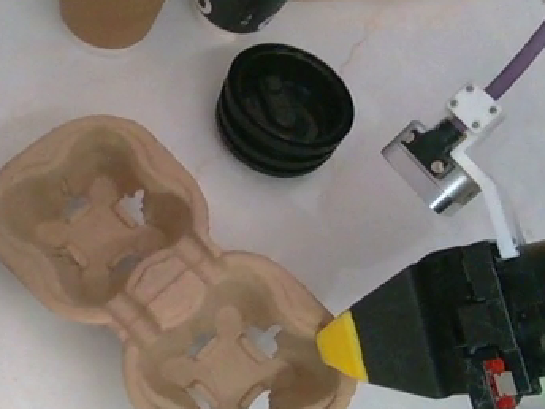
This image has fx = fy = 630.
the black lid at (x=287, y=110) camera range:
42.7 cm.
the black lid at (x=287, y=110) width, estimated:
8.3 cm.
